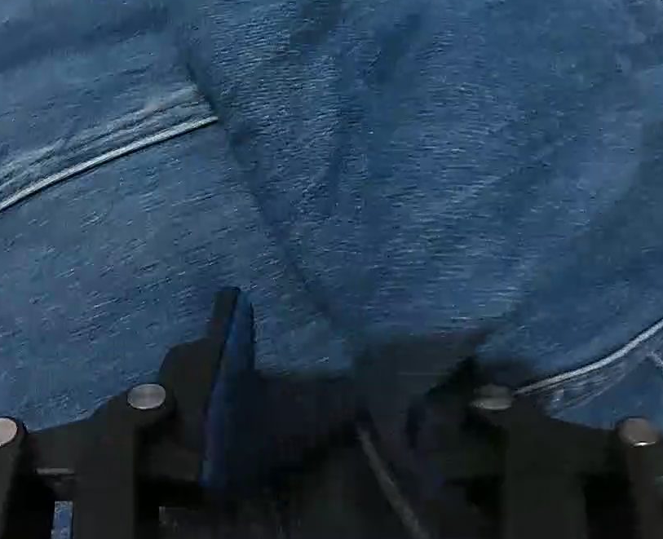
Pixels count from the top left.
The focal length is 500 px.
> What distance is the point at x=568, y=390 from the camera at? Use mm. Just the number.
116
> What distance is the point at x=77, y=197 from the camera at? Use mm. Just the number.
129
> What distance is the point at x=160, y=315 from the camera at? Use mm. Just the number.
123
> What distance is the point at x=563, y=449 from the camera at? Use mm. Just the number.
71
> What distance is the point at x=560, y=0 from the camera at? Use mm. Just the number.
114
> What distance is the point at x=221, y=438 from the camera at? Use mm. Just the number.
80
